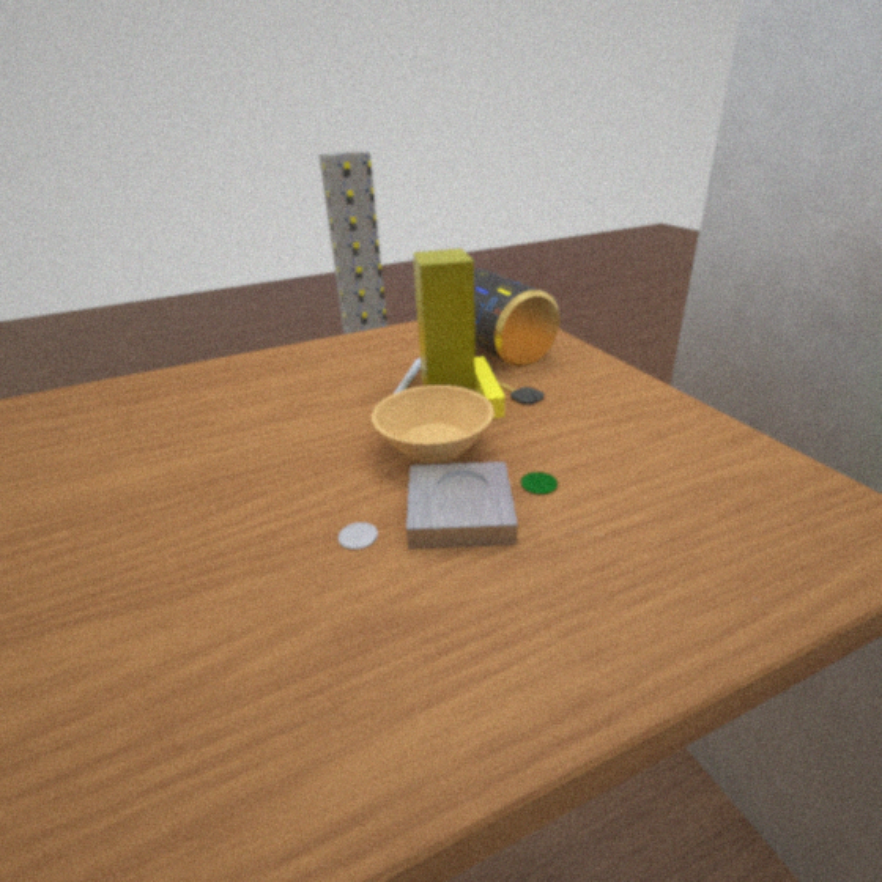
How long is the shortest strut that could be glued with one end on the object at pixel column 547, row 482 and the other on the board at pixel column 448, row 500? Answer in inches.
0.4 inches
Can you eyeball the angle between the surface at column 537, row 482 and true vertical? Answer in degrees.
90 deg
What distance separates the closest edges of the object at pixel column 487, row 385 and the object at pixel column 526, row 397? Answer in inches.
0.3 inches
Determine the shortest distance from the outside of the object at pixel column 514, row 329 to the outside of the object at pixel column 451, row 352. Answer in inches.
0.9 inches
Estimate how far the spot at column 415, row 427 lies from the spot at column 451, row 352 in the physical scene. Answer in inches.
3.1 inches
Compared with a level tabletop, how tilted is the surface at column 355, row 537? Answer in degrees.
0 deg
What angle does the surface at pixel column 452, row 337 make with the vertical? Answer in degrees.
0 deg
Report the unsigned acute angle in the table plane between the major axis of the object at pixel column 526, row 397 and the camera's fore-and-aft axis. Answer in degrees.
38 deg
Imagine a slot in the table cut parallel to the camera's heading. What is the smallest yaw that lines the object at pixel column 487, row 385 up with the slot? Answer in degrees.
6 deg
